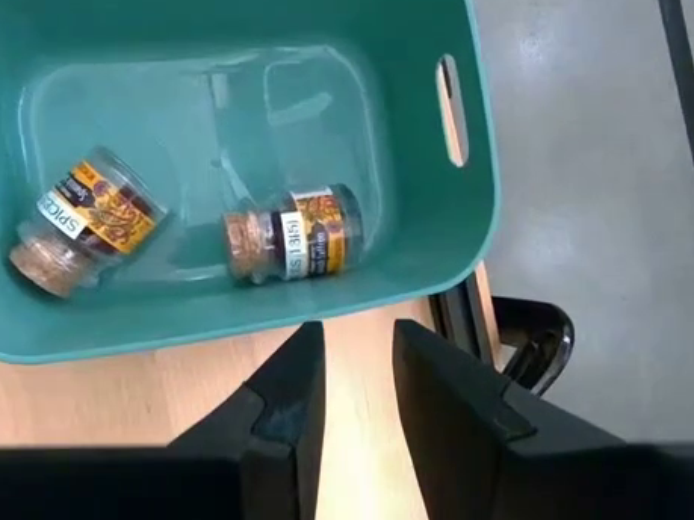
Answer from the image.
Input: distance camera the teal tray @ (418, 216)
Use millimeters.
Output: 242 mm.
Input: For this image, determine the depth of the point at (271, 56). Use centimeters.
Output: 25.5 cm.
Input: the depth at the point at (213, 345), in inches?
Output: 9.7 in.
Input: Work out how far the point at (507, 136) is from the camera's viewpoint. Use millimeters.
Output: 1255 mm.
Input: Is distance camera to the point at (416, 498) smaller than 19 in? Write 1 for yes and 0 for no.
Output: 1
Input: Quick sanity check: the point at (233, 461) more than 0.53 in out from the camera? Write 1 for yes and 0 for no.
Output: 1
